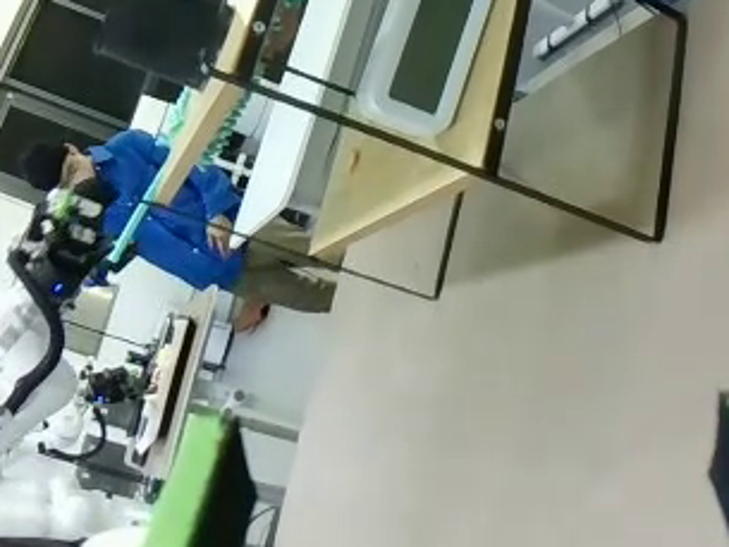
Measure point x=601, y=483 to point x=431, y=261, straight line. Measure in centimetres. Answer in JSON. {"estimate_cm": 47.8}
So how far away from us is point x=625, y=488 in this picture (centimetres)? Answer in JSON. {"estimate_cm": 57.9}
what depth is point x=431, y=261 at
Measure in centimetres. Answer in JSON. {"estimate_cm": 104.2}
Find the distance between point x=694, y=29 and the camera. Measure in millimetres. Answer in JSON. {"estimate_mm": 653}
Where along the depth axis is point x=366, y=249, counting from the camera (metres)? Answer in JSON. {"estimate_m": 1.294}
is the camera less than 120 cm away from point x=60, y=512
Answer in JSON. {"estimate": false}
